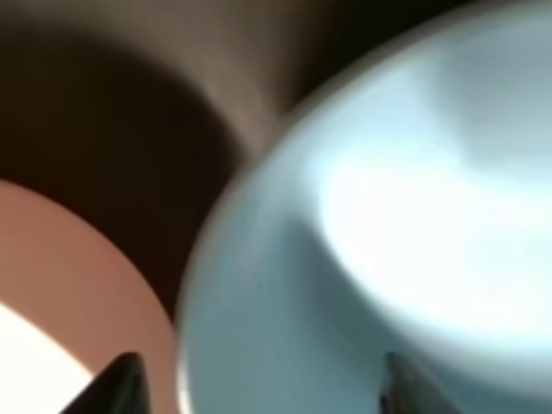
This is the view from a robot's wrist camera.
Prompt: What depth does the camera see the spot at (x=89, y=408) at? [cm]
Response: 7.8 cm

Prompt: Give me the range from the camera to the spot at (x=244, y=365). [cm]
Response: 12.3 cm

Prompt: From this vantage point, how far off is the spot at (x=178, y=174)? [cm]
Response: 14.1 cm

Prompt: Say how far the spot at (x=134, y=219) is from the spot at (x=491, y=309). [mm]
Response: 79 mm

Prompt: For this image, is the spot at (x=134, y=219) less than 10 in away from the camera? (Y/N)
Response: Y

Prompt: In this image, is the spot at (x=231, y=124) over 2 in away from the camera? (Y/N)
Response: Y

